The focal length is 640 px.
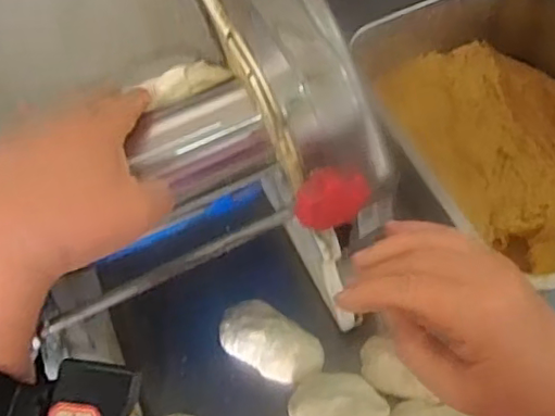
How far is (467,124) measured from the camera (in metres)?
0.671

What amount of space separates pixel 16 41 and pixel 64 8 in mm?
39

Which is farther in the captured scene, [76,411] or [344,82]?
[344,82]

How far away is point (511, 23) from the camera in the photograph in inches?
29.03

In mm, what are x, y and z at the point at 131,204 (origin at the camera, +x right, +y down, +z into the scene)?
(-72, -2, 334)

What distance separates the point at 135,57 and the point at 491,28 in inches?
19.00

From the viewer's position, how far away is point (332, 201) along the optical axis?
36.3 cm

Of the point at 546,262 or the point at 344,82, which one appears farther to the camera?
the point at 546,262

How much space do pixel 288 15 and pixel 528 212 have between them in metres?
0.342

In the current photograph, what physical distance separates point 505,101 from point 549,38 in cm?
9.2

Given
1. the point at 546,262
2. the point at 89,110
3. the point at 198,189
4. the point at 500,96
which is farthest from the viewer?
the point at 500,96

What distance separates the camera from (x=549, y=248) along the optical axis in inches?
21.05

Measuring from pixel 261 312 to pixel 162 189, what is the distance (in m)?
0.324

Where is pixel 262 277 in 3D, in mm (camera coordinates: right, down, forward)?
(-18, 92, 876)

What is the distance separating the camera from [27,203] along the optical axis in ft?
0.972

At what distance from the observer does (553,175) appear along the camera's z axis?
0.637m

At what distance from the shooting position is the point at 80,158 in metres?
0.322

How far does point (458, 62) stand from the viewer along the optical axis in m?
0.716

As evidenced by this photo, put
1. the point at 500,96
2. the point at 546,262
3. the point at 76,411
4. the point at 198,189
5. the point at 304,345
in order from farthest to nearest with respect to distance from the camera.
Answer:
1. the point at 500,96
2. the point at 304,345
3. the point at 546,262
4. the point at 198,189
5. the point at 76,411

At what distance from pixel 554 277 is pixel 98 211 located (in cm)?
34.9

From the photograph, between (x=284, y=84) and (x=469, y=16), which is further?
(x=469, y=16)

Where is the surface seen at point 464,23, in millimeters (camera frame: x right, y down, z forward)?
(221, -219, 728)

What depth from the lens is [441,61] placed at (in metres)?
0.715
